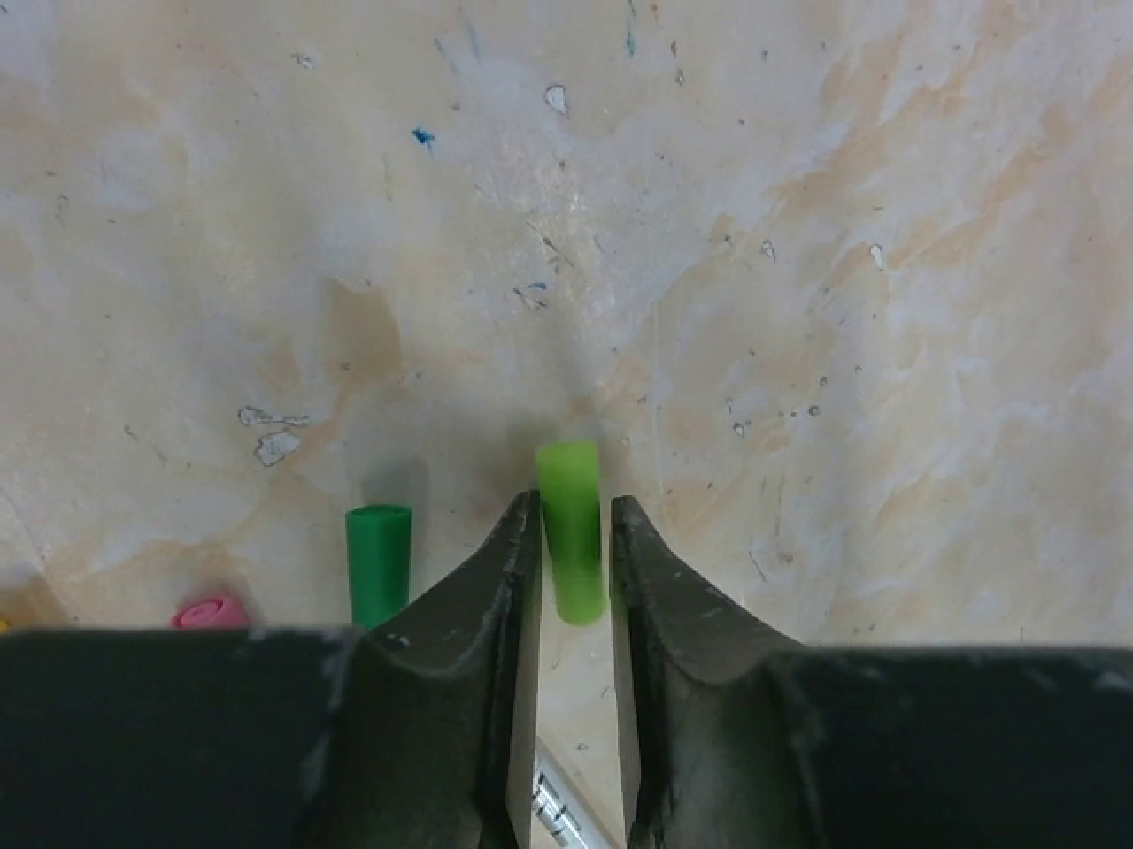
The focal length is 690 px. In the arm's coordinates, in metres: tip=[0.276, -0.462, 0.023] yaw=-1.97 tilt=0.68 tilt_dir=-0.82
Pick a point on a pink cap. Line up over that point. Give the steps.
Pink cap: pixel (218, 611)
Where the gripper would land: (580, 514)
Error right in the image ~ -0.073 m
Error up in the image ~ -0.011 m
Image right, in the arm's axes = (cos(yaw), sin(yaw)) = (cos(-1.97), sin(-1.97)) = (-0.389, -0.921)
Image up, in the arm's axes = (-sin(yaw), cos(yaw)) = (0.921, -0.389)
Move = error right * image right + error up * image up = -0.073 * (-0.389, -0.921) + (-0.011) * (0.921, -0.389) = (0.018, 0.072) m
New position = tip + move = (0.276, -0.462) + (0.018, 0.072) = (0.294, -0.390) m
Length of the move = sqrt(0.018**2 + 0.072**2) = 0.074 m
Lined up before the move (within 0.02 m)? 0.074 >= 0.02, so no
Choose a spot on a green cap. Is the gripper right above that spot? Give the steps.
Green cap: pixel (379, 529)
Where the gripper would land: (580, 514)
Error right in the image ~ -0.042 m
Error up in the image ~ 0.005 m (measured parallel to the ground, though from here the point appears below the landing spot)
Image right, in the arm's axes = (cos(yaw), sin(yaw)) = (cos(-1.97), sin(-1.97)) = (-0.389, -0.921)
Image up, in the arm's axes = (-sin(yaw), cos(yaw)) = (0.921, -0.389)
Move = error right * image right + error up * image up = -0.042 * (-0.389, -0.921) + 0.005 * (0.921, -0.389) = (0.021, 0.037) m
New position = tip + move = (0.276, -0.462) + (0.021, 0.037) = (0.297, -0.425) m
Length of the move = sqrt(0.021**2 + 0.037**2) = 0.043 m
Lined up (within 0.02 m)? 0.043 >= 0.02, so no
